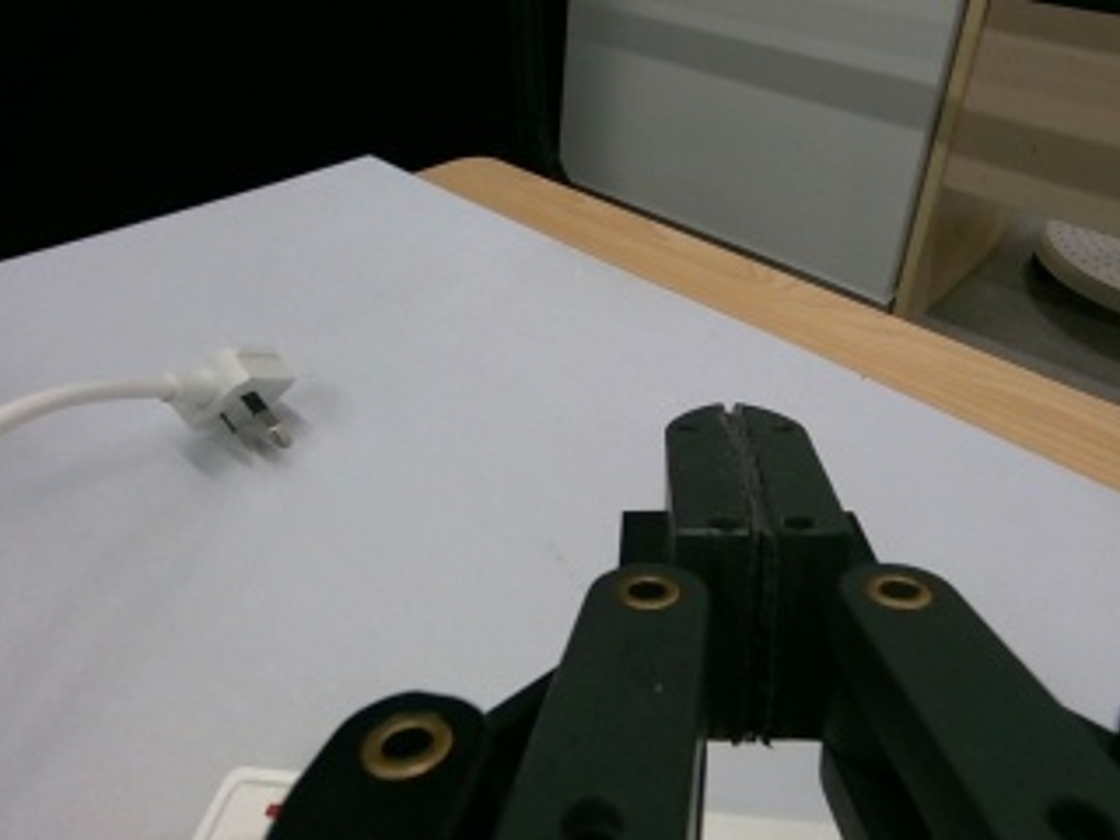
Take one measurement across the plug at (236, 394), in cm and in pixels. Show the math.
Real span: about 3.7 cm
Endpoints: (177, 391), (278, 397)
Apparent span = sqrt((278 - 177)^2 + (397 - 391)^2) = 101 px
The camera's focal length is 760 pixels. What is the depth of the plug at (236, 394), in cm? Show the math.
Distance from the camera = focal length * real span / apparent span = 760 * 3.7 / 101 = 27.8 cm
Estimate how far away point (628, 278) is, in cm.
42.6
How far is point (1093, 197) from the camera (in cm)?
123.1
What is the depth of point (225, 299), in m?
0.39
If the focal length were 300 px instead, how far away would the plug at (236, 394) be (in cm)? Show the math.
Distance from the camera = focal length * real span / apparent span = 300 * 3.7 / 101 = 11.0 cm
